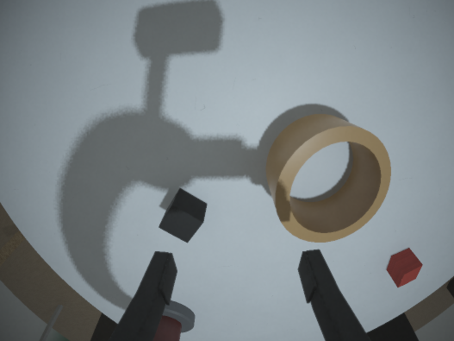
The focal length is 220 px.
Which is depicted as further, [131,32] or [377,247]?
[377,247]

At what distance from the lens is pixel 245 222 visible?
0.211m

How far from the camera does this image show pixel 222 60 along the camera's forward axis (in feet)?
0.499

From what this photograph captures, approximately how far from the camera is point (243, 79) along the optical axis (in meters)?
0.158

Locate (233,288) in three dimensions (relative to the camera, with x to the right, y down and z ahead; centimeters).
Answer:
(0.8, 15.7, 25.7)

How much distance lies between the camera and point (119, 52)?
0.149 meters

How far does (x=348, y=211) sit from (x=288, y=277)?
13.3cm

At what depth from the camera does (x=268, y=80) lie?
157mm

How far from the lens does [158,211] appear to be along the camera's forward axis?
0.210 meters

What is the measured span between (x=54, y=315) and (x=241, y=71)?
2785 mm

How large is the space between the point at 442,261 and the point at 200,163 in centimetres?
52.0

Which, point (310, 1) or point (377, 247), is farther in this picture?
point (377, 247)

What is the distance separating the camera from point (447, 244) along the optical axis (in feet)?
0.782

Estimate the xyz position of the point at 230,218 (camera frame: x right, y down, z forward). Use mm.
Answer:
(3, 48, 210)

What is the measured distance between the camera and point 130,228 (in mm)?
221

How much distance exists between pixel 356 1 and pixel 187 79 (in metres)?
0.165

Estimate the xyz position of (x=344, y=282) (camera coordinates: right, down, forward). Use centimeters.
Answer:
(17.3, 16.7, 25.6)

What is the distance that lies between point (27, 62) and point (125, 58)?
0.141m

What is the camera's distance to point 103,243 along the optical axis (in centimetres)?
23.5

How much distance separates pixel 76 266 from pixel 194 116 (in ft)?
1.005

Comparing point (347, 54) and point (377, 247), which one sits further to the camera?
point (377, 247)
